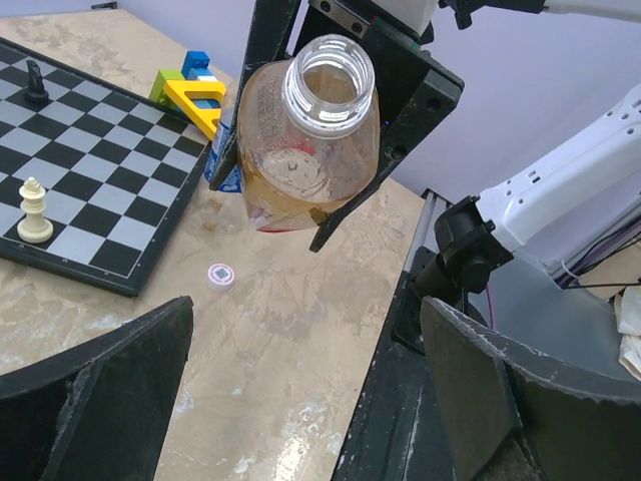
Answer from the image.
If both were identical tools, which would look larger to this wrist camera, the bottle located at [307, 109] or the white cap located at [221, 276]? Answer in JSON.
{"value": "the bottle"}
Does the white cap located at [221, 276] miss out on being the less distant of it and the bottle located at [307, 109] from the lens? Answer in JSON.
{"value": "yes"}
If a gradient fades the image to black at its bottom edge, which of the bottle located at [307, 109] or the white cap located at [221, 276] would be dimmed more? Answer in JSON.
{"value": "the white cap"}
In photo terms, if a rope tied to the white cap located at [221, 276] is pulled rightwards, does the white cap located at [221, 276] move toward the centre or away from the centre? Answer in JSON.
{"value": "toward the centre"}
To separate the white cap located at [221, 276] from the gripper, is it good advice to move the white cap located at [221, 276] toward the camera image's left? Answer in JSON.
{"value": "yes"}
